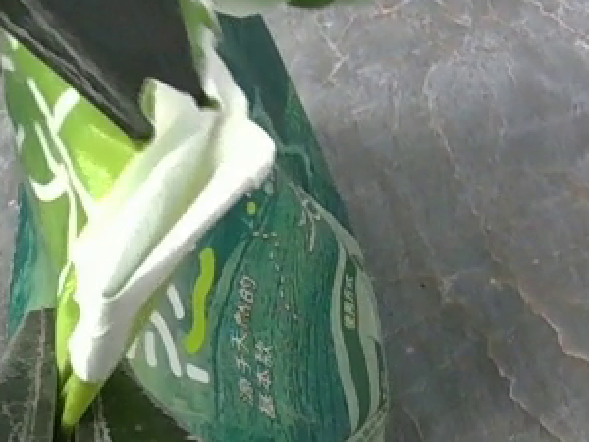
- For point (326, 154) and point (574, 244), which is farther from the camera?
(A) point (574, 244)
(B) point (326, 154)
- B
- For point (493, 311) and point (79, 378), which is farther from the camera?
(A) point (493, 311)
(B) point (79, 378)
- A
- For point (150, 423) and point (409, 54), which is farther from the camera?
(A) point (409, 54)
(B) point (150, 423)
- A
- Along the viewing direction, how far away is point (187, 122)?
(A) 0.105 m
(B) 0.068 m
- A
